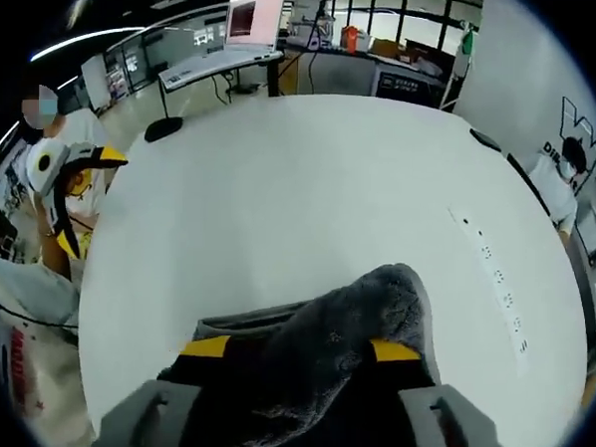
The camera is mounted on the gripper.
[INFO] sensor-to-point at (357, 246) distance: 219 mm
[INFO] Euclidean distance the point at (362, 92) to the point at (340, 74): 296 mm
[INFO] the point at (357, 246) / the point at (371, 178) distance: 121 mm
